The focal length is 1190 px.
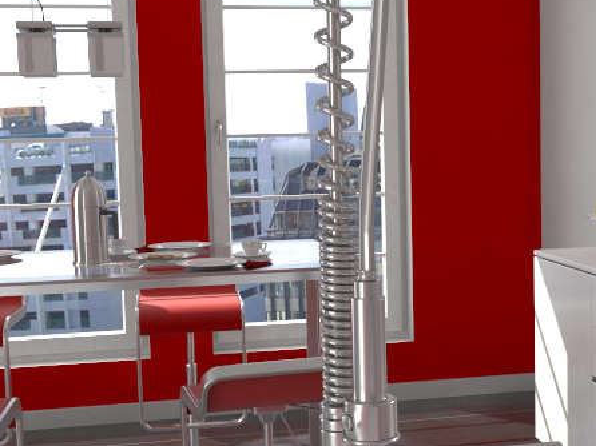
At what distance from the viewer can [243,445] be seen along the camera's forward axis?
5.27 meters

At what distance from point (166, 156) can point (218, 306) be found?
1.37 meters

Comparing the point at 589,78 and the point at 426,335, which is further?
the point at 426,335

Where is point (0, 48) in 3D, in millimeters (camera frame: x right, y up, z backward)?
(-1366, 806, -5661)

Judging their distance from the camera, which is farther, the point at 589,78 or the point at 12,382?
the point at 12,382

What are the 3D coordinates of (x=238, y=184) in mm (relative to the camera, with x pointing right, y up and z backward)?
(-288, 187, -5881)

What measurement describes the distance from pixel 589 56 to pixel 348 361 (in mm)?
4556

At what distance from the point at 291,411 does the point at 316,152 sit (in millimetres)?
1285

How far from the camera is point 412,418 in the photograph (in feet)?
18.4

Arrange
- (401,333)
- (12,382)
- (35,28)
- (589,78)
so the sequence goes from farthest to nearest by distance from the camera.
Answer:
(401,333), (12,382), (589,78), (35,28)

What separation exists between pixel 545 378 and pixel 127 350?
2.17 metres

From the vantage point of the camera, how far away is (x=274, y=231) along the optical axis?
5929mm

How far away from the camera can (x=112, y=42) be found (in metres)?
3.58

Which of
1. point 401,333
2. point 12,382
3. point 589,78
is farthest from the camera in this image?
point 401,333

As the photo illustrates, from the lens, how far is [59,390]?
18.7 feet

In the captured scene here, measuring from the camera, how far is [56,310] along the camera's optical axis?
5.80 metres

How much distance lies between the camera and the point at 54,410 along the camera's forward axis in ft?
18.7

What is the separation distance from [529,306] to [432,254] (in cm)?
60

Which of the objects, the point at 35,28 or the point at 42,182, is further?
the point at 42,182

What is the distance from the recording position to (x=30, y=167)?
5.73 m

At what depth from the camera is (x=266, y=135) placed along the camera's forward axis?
19.3 ft

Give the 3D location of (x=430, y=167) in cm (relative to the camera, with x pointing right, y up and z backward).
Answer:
(66, 28, -589)

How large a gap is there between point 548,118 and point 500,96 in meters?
0.27
